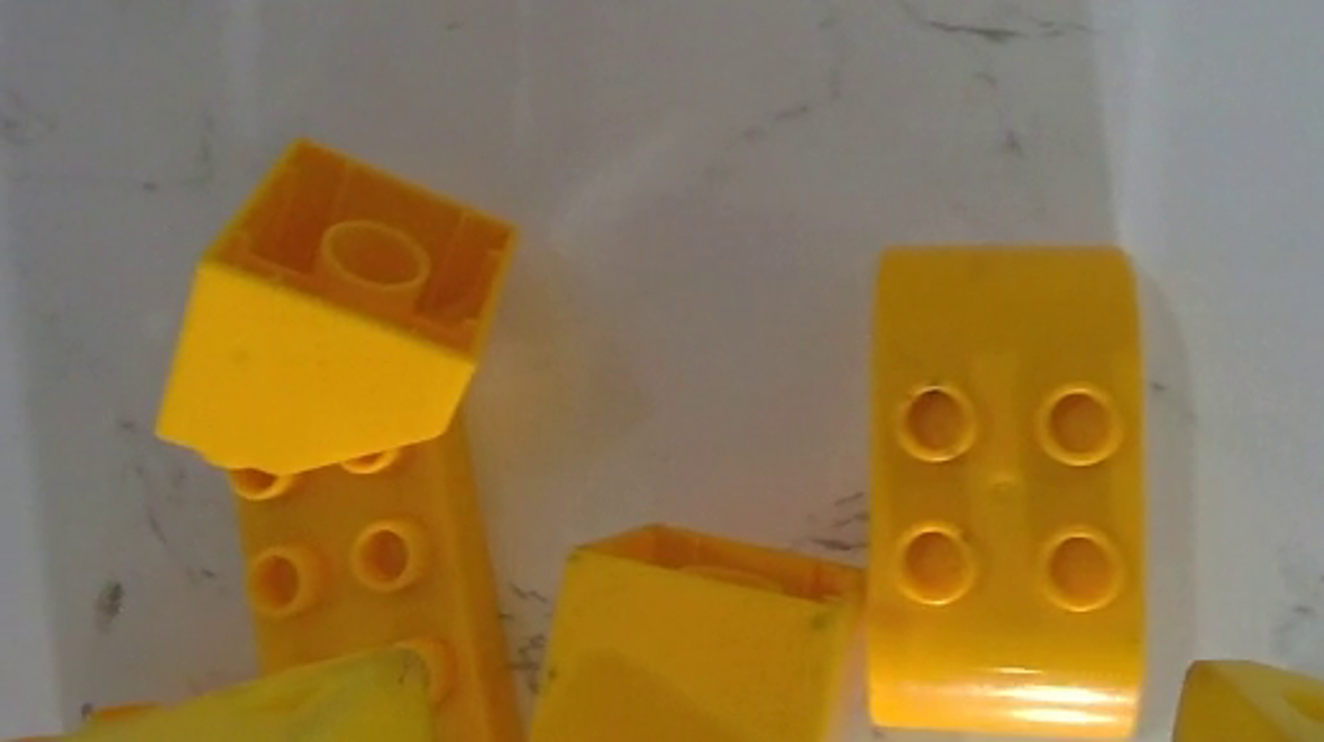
Figure out the length of the four-stud brick at (x=1007, y=487). Report lengths in millimeters. Answer in a sentence.
=> The real-world length of the four-stud brick at (x=1007, y=487) comes to approximately 58 mm.
How wide is the four-stud brick at (x=1007, y=487), so I know how far to open the claw? Report lengths in millimeters. Answer in a sentence.
=> In reality, the four-stud brick at (x=1007, y=487) is 31 mm wide.
